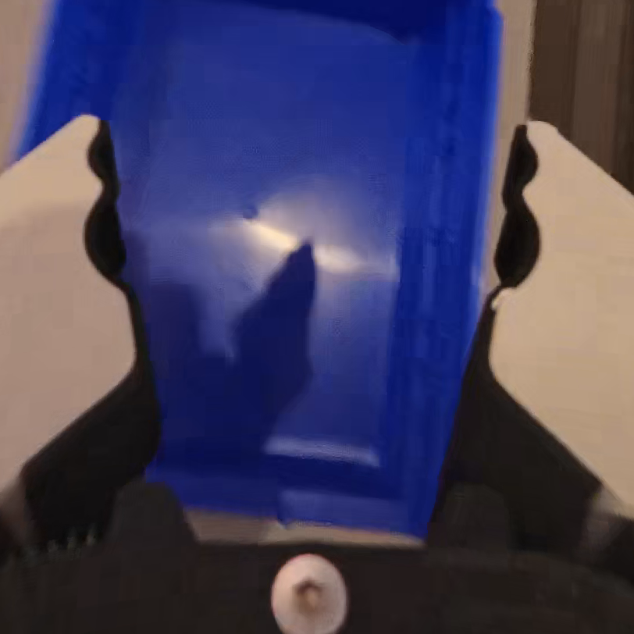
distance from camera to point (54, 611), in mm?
55 mm

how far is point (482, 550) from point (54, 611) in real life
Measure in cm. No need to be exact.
4 cm

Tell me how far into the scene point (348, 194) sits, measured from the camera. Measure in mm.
380 mm

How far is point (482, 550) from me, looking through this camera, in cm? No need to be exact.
6 cm

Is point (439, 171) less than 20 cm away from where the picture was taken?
no

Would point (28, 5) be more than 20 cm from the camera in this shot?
yes

